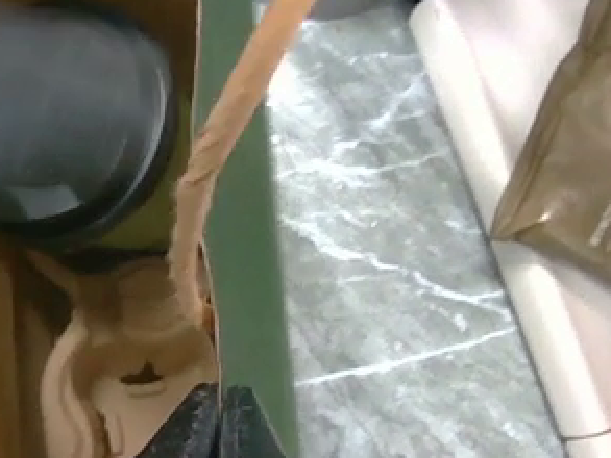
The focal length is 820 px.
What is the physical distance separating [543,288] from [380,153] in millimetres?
106

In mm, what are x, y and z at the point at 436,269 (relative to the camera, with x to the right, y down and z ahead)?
(66, 21, 422)

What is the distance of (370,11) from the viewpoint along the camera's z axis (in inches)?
17.68

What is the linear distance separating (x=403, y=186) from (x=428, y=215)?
2.0 centimetres

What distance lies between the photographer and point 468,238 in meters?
0.427

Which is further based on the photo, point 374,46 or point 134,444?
point 374,46

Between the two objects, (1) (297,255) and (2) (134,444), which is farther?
(1) (297,255)

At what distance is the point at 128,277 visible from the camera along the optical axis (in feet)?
1.168

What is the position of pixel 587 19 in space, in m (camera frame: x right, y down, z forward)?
(0.134, -0.100, 0.412)

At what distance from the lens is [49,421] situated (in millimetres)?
320

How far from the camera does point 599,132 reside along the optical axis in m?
0.385

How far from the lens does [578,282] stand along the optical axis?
0.398 m

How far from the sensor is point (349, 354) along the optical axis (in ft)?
1.338

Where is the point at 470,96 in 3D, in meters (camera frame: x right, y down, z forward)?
(0.080, -0.064, 0.416)

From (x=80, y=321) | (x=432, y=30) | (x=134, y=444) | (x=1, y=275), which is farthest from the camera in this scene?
(x=432, y=30)

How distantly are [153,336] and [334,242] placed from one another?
0.364 ft

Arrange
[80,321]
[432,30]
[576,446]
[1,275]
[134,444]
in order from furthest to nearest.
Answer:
1. [432,30]
2. [576,446]
3. [134,444]
4. [80,321]
5. [1,275]

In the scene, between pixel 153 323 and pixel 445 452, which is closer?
pixel 153 323

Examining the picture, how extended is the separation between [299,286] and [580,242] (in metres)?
0.133

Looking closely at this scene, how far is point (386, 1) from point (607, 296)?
7.51 inches

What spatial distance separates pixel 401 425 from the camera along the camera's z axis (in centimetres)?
40.3

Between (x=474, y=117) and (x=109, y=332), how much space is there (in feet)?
0.672

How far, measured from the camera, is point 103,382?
35.8cm
